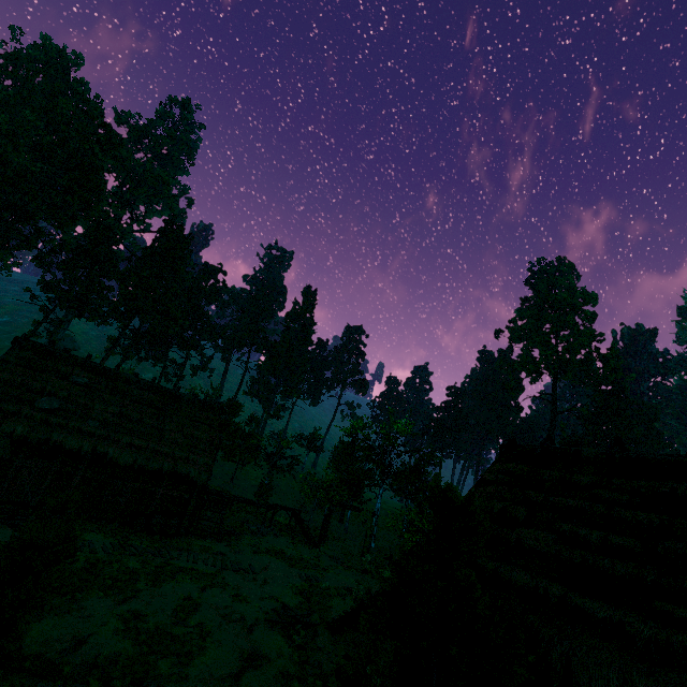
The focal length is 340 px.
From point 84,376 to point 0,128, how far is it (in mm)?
47287

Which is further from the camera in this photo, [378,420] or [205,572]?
[378,420]

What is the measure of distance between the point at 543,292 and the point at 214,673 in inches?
2822

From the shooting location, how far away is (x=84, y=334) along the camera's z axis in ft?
260

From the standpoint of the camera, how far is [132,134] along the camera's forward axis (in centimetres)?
6028

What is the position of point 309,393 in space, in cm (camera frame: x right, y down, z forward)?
(-653, 964, 6631)

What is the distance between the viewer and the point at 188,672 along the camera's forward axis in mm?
9094

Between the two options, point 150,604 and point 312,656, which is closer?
point 312,656

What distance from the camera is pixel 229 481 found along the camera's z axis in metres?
43.2

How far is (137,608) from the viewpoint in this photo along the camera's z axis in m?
11.1

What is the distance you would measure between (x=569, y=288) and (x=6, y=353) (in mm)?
74064

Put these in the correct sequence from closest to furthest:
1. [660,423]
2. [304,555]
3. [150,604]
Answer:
[150,604] < [304,555] < [660,423]

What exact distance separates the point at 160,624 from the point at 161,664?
72.9 inches

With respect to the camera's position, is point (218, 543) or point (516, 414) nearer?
point (218, 543)

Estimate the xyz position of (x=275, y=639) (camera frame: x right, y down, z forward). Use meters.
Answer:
(-2.22, 9.62, 11.17)

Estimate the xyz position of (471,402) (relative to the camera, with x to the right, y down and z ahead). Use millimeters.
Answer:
(28871, 13167, 77312)

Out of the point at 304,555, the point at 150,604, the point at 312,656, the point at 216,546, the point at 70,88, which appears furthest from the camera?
the point at 70,88

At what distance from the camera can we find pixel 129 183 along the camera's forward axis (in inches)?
2160

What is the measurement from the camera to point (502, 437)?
6750cm

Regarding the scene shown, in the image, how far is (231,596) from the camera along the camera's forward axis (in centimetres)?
1345

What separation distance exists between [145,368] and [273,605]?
76097 mm

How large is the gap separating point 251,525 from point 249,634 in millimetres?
15168

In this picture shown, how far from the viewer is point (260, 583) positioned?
618 inches
